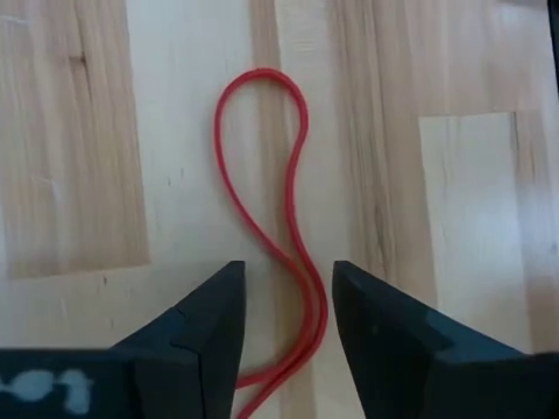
### What's the z-distance of the point at (288, 155) from the camera, in cm?
10.6

### Give the depth of the point at (299, 214) relative to the camera. Measure in cm.
10.6

### What depth does the camera see the point at (334, 386) at, in cm?
10.6

### From this vantage point, how far off is the point at (331, 359), in cm?
10.6

### The point at (299, 214) is how far from the point at (205, 270), in cm?
3.0

### How far into the scene is the point at (458, 177), counting from the camera, in cm?
11.7

### Give me the range from the camera to the point at (226, 69). Measure in cm.
10.3

